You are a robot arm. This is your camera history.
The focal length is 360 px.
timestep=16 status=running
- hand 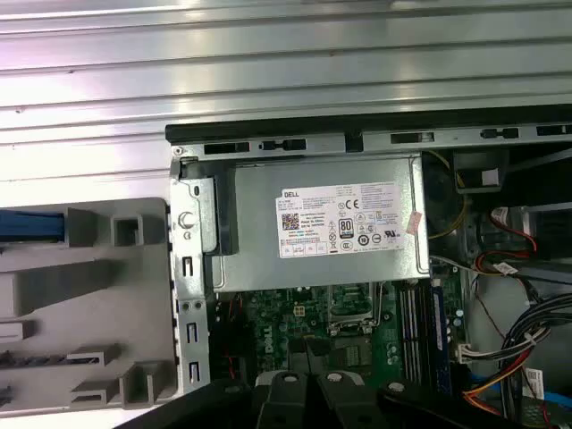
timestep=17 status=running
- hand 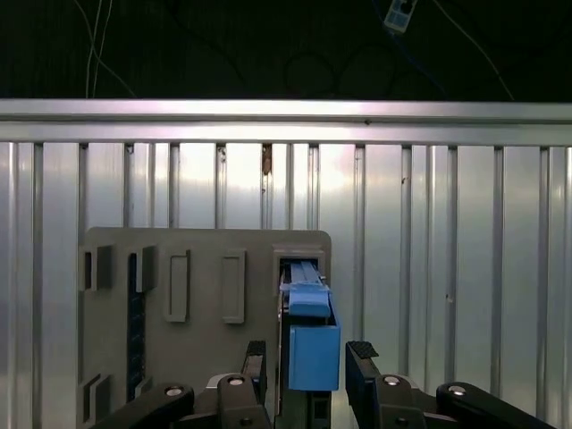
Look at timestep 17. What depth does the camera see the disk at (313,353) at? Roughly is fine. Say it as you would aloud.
fourteen centimetres
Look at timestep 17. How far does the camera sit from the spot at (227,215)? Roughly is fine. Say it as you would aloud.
thirty centimetres
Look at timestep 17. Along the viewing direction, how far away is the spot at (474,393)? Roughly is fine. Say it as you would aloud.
eleven centimetres
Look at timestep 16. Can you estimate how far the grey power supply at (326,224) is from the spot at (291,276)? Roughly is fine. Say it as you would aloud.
four centimetres
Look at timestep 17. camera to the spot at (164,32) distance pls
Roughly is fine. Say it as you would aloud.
one hundred fourteen centimetres
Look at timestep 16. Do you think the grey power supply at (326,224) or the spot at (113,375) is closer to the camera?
the grey power supply at (326,224)
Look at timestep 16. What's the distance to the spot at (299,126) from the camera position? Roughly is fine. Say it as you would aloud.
twenty-one centimetres
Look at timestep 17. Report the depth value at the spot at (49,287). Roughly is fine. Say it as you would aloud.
thirty centimetres
